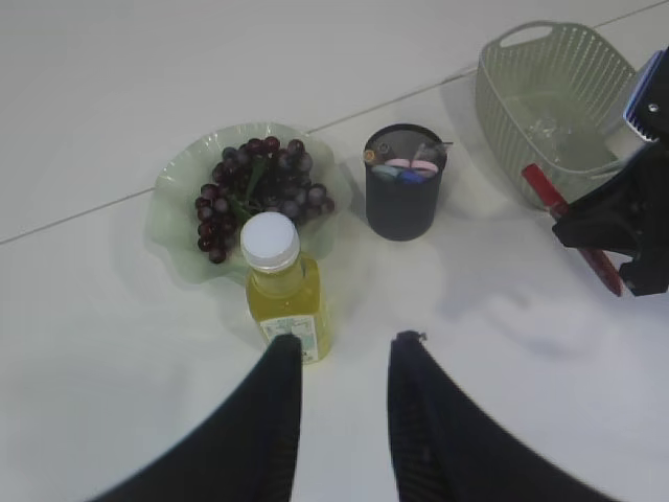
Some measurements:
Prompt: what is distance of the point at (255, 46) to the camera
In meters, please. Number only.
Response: 0.765

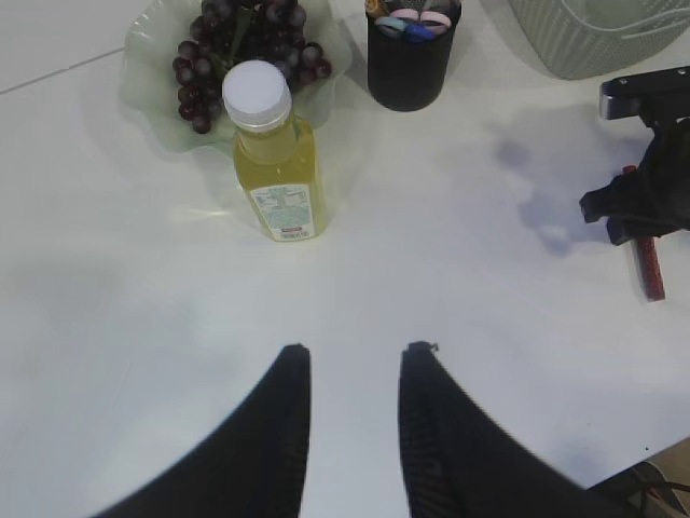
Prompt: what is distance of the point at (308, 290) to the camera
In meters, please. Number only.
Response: 0.486

